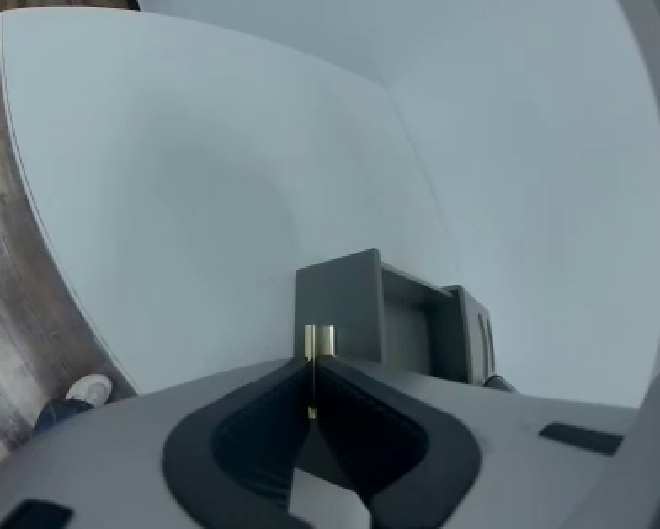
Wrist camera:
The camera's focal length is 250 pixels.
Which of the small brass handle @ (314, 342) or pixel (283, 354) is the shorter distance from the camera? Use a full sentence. Of the small brass handle @ (314, 342) and pixel (283, 354), the shallower in depth is the small brass handle @ (314, 342).
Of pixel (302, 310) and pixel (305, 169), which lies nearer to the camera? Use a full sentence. In the comparison between pixel (302, 310) and pixel (305, 169), the closer to the camera is pixel (302, 310).
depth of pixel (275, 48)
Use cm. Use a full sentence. The distance between the camera and pixel (275, 48) comes out to 18.9 cm.
